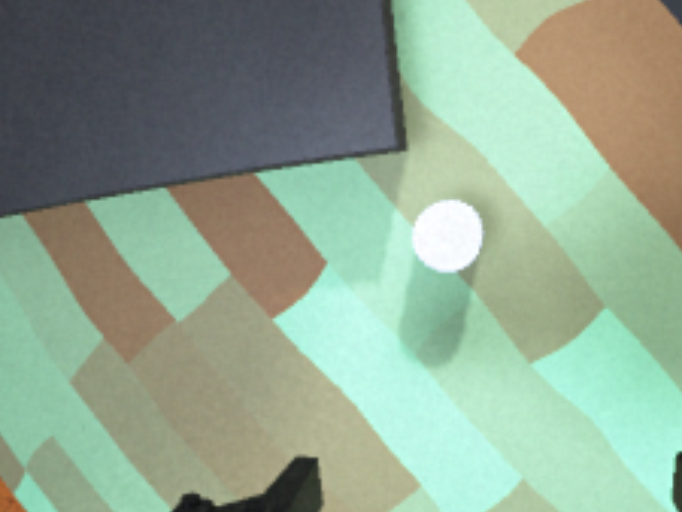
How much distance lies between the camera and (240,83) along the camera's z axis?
0.213 m

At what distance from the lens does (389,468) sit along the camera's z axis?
0.240 meters

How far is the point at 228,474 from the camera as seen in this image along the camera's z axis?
0.259 meters

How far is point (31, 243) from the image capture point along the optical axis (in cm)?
27.0

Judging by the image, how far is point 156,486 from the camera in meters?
0.270

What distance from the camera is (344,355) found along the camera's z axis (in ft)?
0.781

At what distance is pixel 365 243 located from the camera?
0.230 meters
